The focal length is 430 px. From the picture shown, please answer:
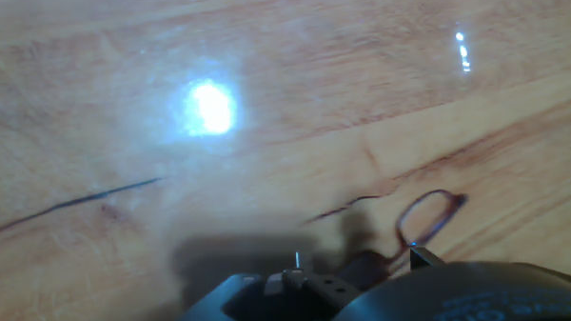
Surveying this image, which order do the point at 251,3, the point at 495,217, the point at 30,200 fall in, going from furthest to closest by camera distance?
1. the point at 495,217
2. the point at 251,3
3. the point at 30,200

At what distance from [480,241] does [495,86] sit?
0.122 meters

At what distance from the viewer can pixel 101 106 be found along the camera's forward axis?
0.925ft

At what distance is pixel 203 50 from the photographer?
0.295 metres

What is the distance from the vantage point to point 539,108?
1.138 ft

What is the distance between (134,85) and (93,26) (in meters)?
0.045

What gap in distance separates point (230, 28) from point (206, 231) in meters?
0.142

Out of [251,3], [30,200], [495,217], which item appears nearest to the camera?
[30,200]

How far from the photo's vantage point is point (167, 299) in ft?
0.953

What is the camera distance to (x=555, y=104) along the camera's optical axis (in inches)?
13.78

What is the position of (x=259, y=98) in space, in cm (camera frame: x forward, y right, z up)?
(30.2, -1.8, 4.4)

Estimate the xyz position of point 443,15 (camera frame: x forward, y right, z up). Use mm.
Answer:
(331, 121, 111)

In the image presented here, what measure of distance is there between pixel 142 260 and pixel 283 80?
15.6 centimetres

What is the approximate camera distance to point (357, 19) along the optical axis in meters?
0.317

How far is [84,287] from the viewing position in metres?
0.280

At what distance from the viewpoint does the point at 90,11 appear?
0.281m

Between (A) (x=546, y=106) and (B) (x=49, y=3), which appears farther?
(A) (x=546, y=106)

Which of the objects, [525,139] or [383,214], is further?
[525,139]

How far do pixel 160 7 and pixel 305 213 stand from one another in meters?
0.173

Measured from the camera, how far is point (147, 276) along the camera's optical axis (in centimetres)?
28.8

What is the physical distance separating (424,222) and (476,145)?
73 millimetres

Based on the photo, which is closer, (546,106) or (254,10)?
(254,10)

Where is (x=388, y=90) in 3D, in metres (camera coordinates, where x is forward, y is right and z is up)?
(0.322, 0.077, 0.053)
